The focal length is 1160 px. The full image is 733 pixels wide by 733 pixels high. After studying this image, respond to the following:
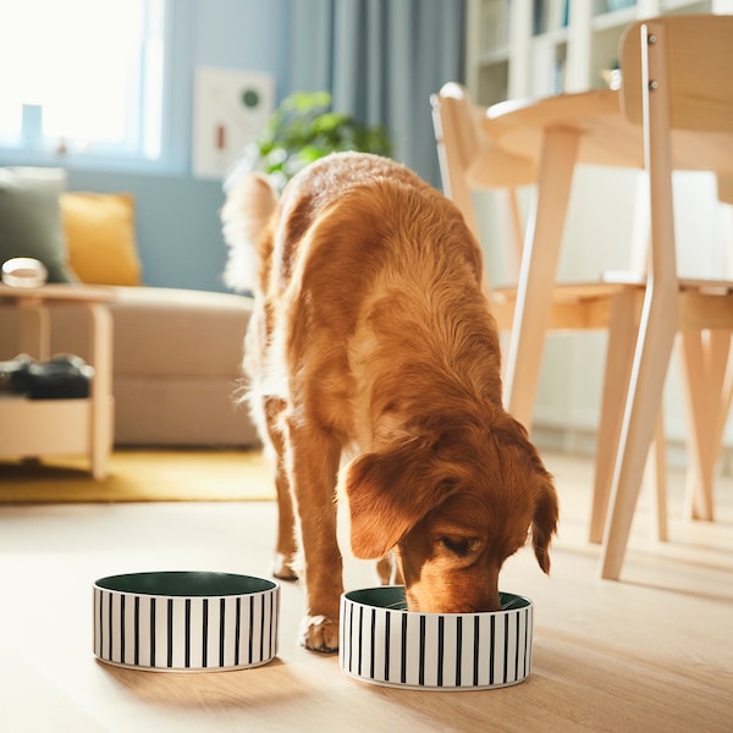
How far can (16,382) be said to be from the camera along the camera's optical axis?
139 inches

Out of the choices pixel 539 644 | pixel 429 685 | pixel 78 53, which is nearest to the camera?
pixel 429 685

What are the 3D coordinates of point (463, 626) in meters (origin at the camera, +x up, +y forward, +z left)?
(-0.31, 1.38, -0.12)

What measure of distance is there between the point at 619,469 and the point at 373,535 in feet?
3.06

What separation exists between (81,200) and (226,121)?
105 cm

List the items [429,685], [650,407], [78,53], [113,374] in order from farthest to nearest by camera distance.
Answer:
[78,53], [113,374], [650,407], [429,685]

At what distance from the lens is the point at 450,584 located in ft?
4.75

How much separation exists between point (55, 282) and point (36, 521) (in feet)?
7.32

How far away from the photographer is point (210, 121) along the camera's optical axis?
6.14 metres

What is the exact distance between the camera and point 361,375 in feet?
5.48

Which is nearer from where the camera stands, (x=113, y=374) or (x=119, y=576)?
(x=119, y=576)

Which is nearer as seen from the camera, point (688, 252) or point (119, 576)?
point (119, 576)

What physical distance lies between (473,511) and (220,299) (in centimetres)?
377

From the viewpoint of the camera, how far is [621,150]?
2.77 meters

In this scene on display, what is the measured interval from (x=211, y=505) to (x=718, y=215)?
2.41 metres

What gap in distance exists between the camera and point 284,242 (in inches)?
79.2

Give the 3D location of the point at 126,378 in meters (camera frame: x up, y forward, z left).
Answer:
(-0.05, 4.66, 0.96)

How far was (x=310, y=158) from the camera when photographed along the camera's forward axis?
215 inches

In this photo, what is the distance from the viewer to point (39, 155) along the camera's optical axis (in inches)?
227

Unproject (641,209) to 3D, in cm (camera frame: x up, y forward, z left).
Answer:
(43, 321, -76)

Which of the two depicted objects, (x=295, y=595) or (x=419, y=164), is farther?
(x=419, y=164)

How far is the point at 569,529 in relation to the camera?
2906mm

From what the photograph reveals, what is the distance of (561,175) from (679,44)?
1.48ft
